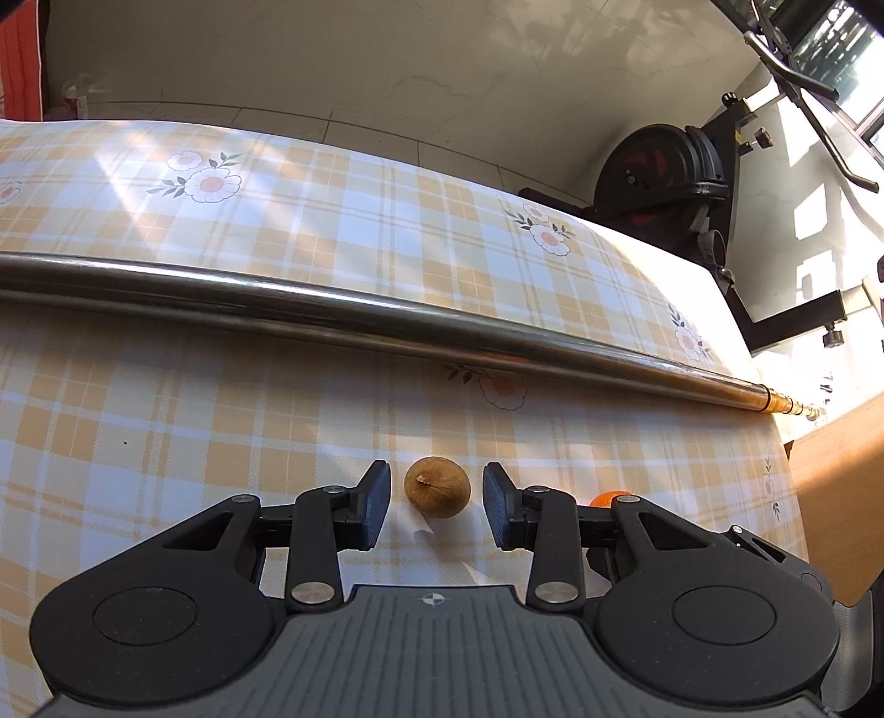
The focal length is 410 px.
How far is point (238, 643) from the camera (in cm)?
4.4
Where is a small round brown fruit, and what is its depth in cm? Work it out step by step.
Location: (438, 486)
Opposite edges: (413, 463), (461, 510)
Size in pixels = sqrt((461 - 413)**2 + (510 - 463)**2) = 67 px
Actual size ~ 2.9 cm
Distance = focal length * actual size / size in pixels = 410 * 2.9 / 67 = 17.7 cm
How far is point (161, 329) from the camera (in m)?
0.167
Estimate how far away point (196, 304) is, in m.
0.164
